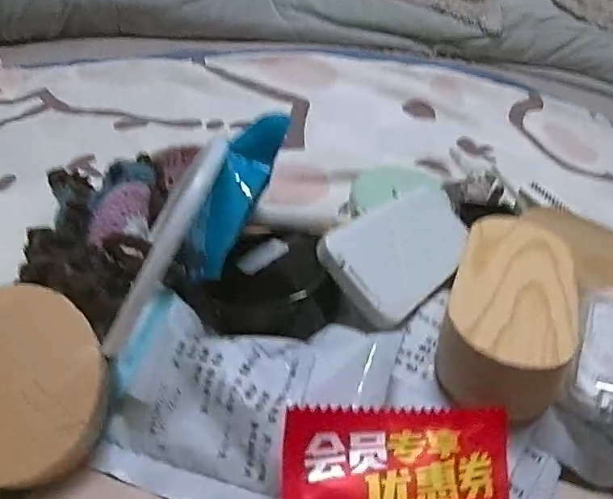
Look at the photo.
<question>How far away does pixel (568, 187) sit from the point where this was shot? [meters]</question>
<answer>0.303m</answer>
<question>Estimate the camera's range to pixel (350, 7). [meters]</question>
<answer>0.629m</answer>
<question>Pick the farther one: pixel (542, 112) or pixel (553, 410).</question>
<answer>pixel (542, 112)</answer>
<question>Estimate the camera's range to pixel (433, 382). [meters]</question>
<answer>0.146m</answer>
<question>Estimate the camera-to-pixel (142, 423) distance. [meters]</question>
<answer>0.141m</answer>
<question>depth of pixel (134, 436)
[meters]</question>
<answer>0.140m</answer>
